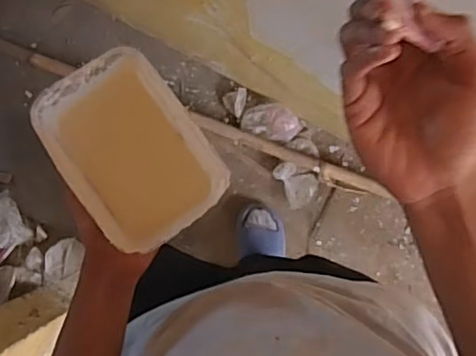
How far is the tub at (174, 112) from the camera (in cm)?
51.9
